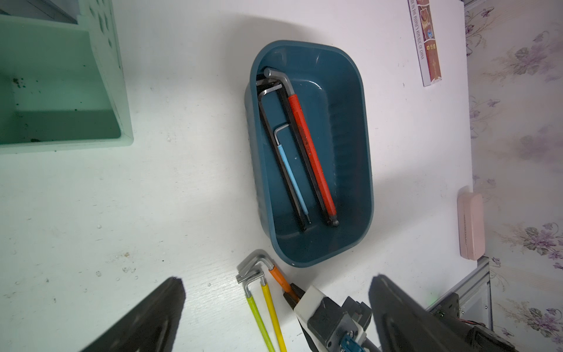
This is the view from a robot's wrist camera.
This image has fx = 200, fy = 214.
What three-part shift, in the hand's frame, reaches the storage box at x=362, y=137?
Right 12.3 cm, up 0.2 cm, forward 21.5 cm.
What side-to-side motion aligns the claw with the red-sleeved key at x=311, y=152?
Right 5.0 cm.
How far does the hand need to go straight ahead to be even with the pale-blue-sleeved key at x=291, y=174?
19.8 cm.
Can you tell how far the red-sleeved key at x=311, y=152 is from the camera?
29.5 cm.
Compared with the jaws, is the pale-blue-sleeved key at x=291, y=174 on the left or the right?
Right.
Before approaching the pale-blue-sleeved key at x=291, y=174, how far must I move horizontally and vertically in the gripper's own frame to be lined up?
Right 2.0 cm, down 4.4 cm.
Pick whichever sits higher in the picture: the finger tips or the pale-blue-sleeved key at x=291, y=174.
The pale-blue-sleeved key at x=291, y=174.
